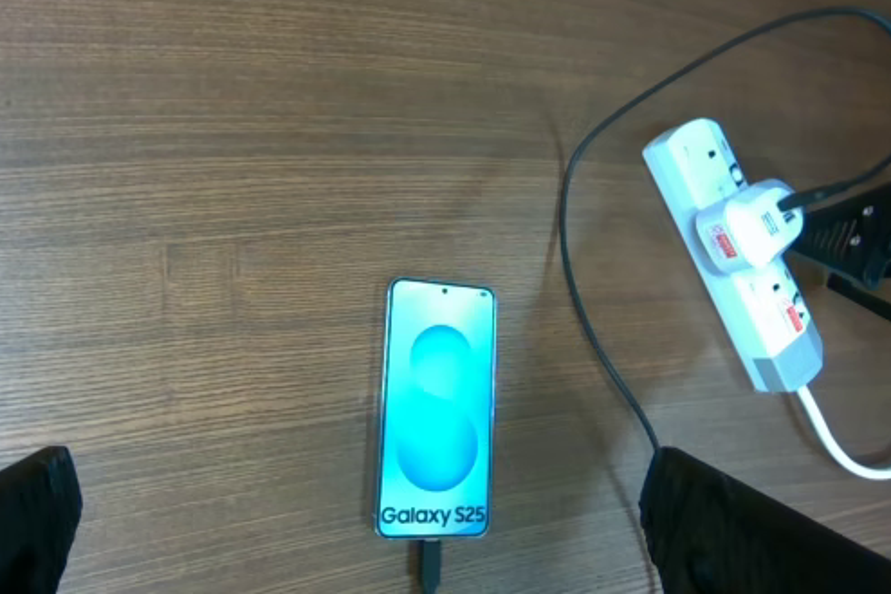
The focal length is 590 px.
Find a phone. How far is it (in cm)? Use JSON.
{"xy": [435, 446], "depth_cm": 33.7}
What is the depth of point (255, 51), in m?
0.345
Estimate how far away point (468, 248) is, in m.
0.372
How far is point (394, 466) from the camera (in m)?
0.329
